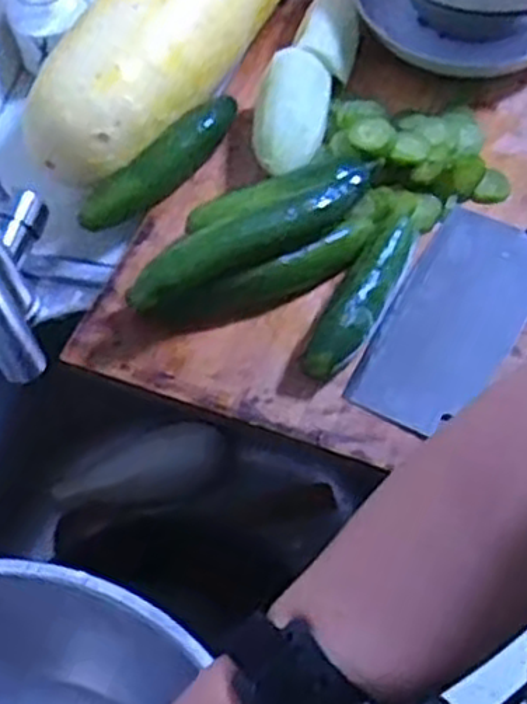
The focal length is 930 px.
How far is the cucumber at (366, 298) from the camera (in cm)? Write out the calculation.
Endpoints: (411, 218), (311, 378)
Physical size ≈ 13.1 cm
Size in pixels = sqrt((411 - 311)^2 + (378 - 218)^2) = 189 px
Distance from the camera = focal length * physical size / size in pixels = 930 * 13.1 / 189 = 64.5 cm
